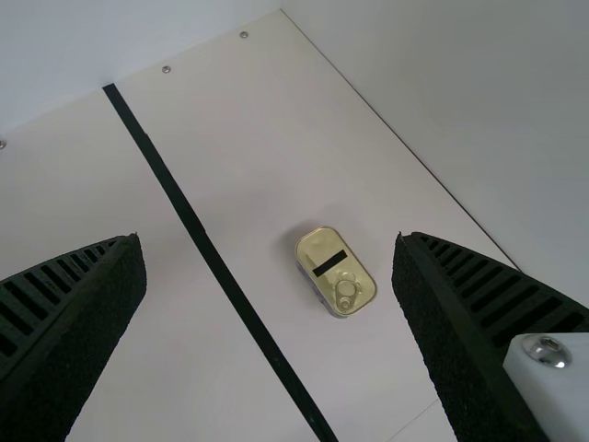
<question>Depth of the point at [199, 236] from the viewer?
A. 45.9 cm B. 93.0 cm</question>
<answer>A</answer>
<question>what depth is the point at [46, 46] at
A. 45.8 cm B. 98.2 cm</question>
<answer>A</answer>
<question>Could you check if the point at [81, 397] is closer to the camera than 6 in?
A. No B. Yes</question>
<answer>B</answer>
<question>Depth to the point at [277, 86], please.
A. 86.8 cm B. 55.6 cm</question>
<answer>B</answer>
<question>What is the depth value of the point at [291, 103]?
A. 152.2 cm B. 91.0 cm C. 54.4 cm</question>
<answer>C</answer>
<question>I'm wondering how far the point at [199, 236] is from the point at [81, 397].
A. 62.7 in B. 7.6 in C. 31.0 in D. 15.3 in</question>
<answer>D</answer>
